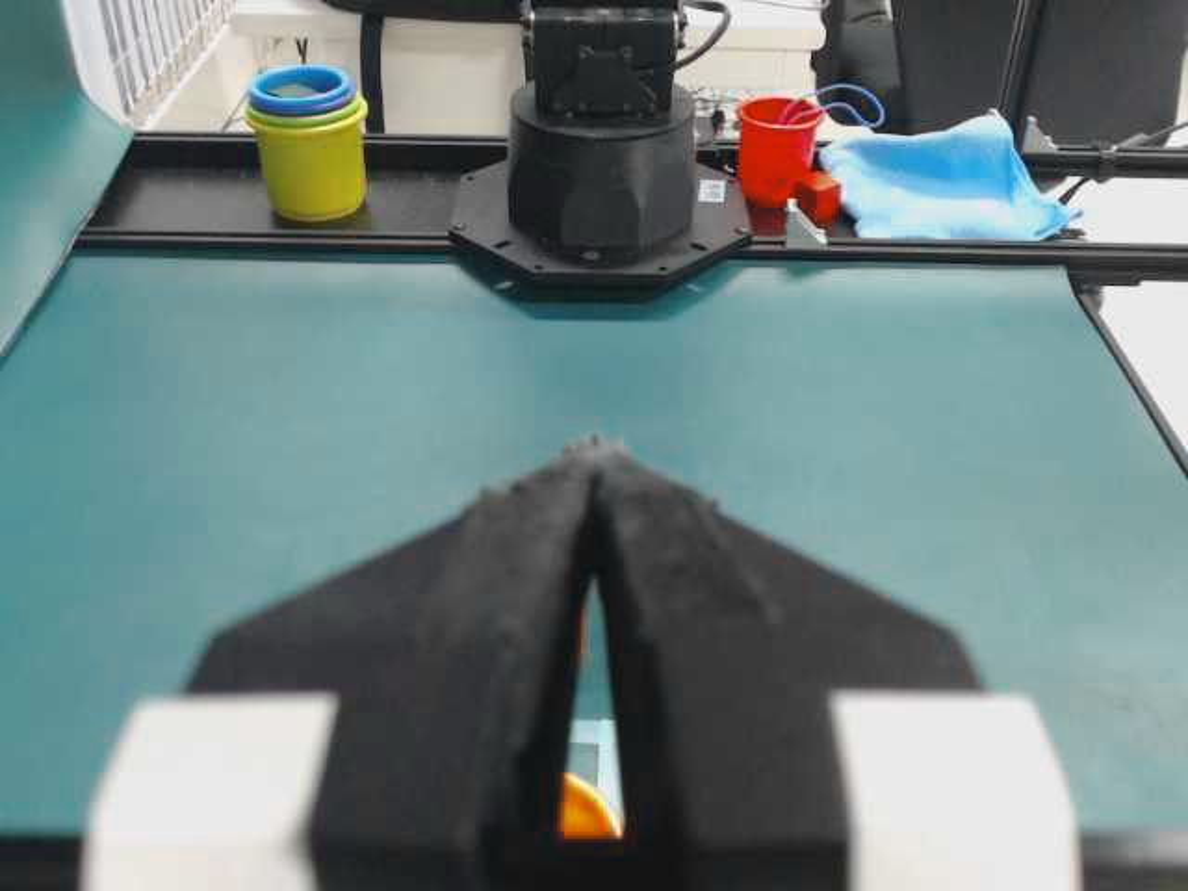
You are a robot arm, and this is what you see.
Query: What does the red cup at (780, 149) measure across (inches)? Tell me briefly.
Result: Close to 2.3 inches.
Query: The blue cloth at (938, 180) — depth (inches)? Tell me briefly.
Result: Estimated at 38.7 inches.
Query: How far away does the red cup at (780, 149) sit from the point where this was shot (inches)? Answer in a sentence.
Result: The red cup at (780, 149) sits about 36.1 inches away.
